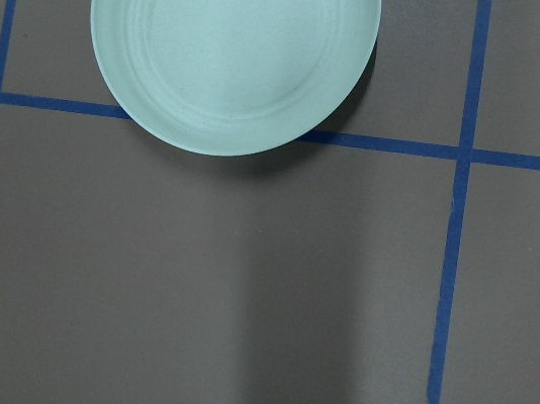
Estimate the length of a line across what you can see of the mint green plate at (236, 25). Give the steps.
Real size ≈ 22.3 cm
Opposite edges: (92, 37), (375, 37)
Apparent size = 375 − 92 = 283 px
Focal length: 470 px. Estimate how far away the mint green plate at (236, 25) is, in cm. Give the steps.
Depth = focal length × real size / apparent size = 470 × 22.3 / 283 = 37.0 cm
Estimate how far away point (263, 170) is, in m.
0.376
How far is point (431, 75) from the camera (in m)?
0.358
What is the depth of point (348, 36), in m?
0.356
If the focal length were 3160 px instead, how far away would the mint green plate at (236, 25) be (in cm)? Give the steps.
Depth = focal length × real size / apparent size = 3160 × 22.3 / 283 = 249.0 cm
